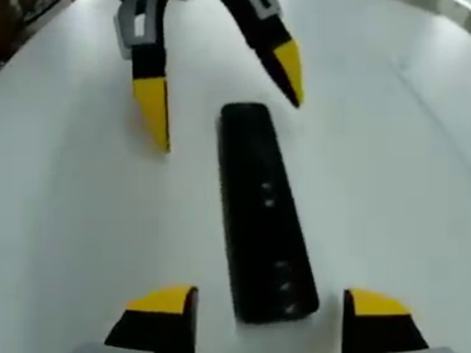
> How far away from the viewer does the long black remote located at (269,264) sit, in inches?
5.1 in
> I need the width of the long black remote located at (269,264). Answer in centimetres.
4.1 cm
